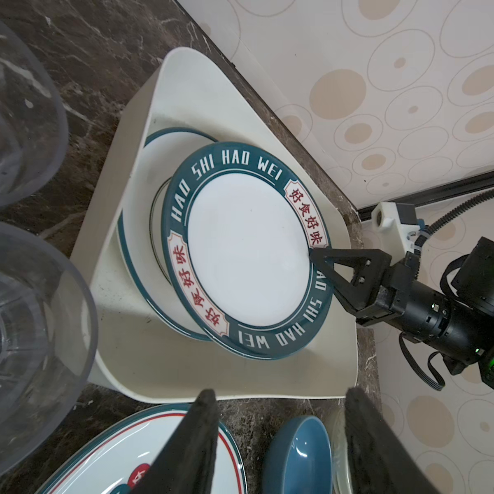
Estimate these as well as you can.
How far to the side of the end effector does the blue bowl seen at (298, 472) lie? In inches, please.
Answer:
1.0 in right
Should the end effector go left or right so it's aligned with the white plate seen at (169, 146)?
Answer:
left
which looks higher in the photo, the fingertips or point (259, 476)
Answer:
the fingertips
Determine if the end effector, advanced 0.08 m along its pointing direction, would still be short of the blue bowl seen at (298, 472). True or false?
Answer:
true
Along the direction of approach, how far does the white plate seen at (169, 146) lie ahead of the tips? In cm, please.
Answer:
20.8 cm
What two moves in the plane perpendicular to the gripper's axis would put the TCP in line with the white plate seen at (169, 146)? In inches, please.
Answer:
3.9 in left, then 2.0 in up
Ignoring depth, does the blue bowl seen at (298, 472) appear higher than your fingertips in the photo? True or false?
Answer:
false
